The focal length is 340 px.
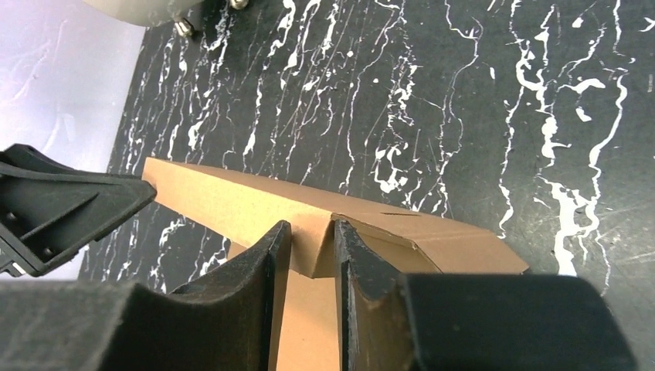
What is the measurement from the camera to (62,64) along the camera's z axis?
0.58 metres

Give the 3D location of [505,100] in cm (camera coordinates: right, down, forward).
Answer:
(13.2, -6.6, 24.7)

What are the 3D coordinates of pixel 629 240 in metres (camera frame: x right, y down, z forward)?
(0.176, 0.030, 0.193)

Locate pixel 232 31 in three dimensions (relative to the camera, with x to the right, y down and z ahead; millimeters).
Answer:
(-135, -224, 472)

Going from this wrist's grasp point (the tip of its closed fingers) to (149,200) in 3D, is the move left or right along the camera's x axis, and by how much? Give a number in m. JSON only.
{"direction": "left", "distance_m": 0.123}

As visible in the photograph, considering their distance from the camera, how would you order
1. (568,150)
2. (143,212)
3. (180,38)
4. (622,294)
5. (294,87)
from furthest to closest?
1. (180,38)
2. (143,212)
3. (294,87)
4. (568,150)
5. (622,294)

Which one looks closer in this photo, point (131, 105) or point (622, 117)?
point (622, 117)

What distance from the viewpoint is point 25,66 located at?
54.0 cm

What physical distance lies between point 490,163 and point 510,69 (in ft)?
0.24

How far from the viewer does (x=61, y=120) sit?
22.93 inches

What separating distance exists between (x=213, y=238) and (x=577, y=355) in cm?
41.3

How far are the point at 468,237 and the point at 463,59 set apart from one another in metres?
0.16

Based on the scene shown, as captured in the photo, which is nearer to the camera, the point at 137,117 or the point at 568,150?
the point at 568,150

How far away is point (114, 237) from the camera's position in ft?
1.81

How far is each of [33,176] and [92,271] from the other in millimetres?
450

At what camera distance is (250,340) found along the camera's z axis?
72 millimetres

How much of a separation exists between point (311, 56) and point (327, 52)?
0.068 ft

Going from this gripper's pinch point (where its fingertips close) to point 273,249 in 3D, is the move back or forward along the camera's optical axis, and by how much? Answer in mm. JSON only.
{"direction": "back", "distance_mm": 42}

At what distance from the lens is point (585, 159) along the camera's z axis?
0.698 ft

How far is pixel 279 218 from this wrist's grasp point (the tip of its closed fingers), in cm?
2.0

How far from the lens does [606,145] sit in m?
0.21

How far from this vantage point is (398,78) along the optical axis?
0.993 ft

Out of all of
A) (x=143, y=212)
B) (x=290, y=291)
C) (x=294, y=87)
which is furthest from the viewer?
(x=143, y=212)

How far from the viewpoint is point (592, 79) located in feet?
0.72

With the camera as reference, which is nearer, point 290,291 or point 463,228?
point 463,228

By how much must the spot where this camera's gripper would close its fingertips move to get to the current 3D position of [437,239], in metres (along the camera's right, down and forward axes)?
(0.062, 0.007, 0.015)

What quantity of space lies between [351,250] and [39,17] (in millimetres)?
721
